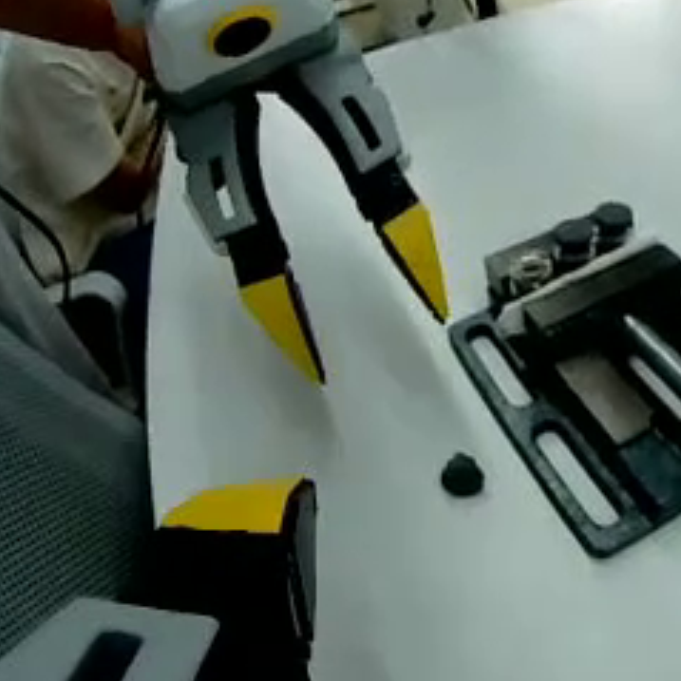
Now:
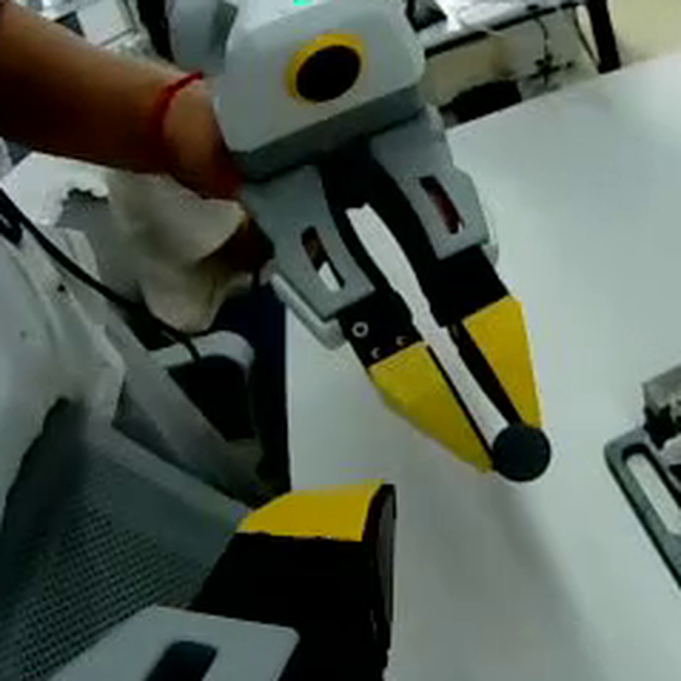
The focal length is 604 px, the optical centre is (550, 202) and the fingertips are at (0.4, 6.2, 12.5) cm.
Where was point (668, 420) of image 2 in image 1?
[507, 290]
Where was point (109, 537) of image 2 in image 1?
out of view
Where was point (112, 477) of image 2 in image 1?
out of view
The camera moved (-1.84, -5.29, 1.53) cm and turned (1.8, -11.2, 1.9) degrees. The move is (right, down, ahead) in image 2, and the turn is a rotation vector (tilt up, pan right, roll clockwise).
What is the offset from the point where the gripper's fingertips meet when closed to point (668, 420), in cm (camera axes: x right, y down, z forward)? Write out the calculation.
In image 1: (507, 290)
Lens distortion: too large to triangulate
Estimated depth: about 27.6 cm
Right of the camera: about 5.7 cm
Down from the camera: about 10.6 cm
Offset = (right, down, depth) - fingertips = (5.7, 10.6, 27.6) - (0.4, 6.2, 12.5) = (5.3, 4.4, 15.1) cm
If I closed now, would that point be between the fingertips? no
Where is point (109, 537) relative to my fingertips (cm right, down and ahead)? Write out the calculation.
In image 1: out of view, so can't triangulate
Estimated depth: about 20.5 cm
Right of the camera: about -21.9 cm
Down from the camera: about 16.6 cm
Offset = (right, down, depth) - fingertips = (-21.9, 16.6, 20.5) - (0.4, 6.2, 12.5) = (-22.3, 10.4, 8.0) cm
If I closed now, would that point be between the fingertips? no
